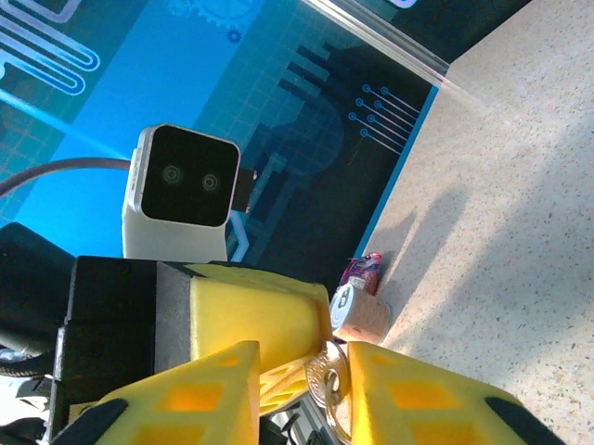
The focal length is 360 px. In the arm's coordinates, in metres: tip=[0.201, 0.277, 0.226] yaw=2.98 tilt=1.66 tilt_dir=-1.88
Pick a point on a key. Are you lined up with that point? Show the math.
Key: at (325, 382)
Spot straight below the gripper: (303, 361)
Error right in the picture ~ 0.000 m
Error up in the picture ~ -0.004 m
Picture right, in the arm's axes = (cos(yaw), sin(yaw)) = (cos(2.98), sin(2.98)) = (-0.987, 0.161)
Picture up, in the arm's axes = (-sin(yaw), cos(yaw)) = (-0.161, -0.987)
Move = error right * picture right + error up * picture up = 0.000 * (-0.987, 0.161) + (-0.004) * (-0.161, -0.987) = (0.001, 0.004) m
New position = tip + move = (0.201, 0.277) + (0.001, 0.004) = (0.202, 0.281) m
Distance to move = sqrt(0.001**2 + 0.004**2) = 0.004 m
Lined up (within 0.02 m)? 0.004 < 0.02, so yes
